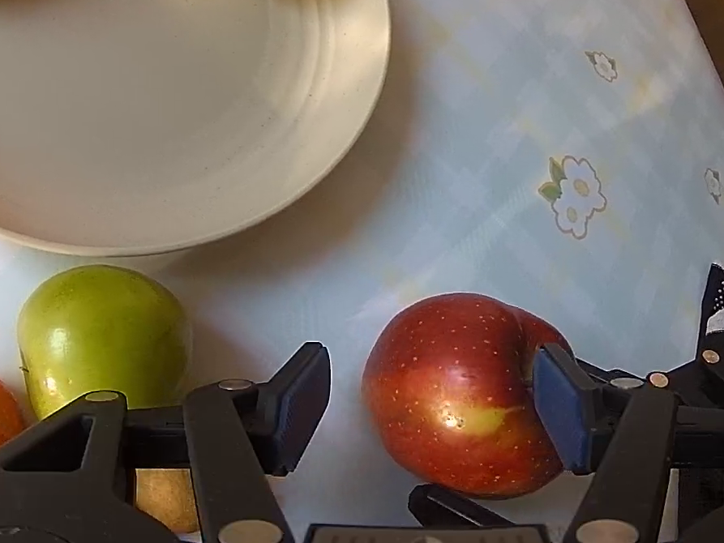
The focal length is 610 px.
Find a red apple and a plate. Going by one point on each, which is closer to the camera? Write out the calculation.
Red apple: pixel (447, 373), depth ≈ 14.8 cm
Plate: pixel (104, 91), depth ≈ 17.2 cm
Compare the depths: 14.8 < 17.2
Answer: red apple
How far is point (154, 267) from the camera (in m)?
0.17
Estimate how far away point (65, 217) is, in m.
0.15
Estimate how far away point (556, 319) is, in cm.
25.7
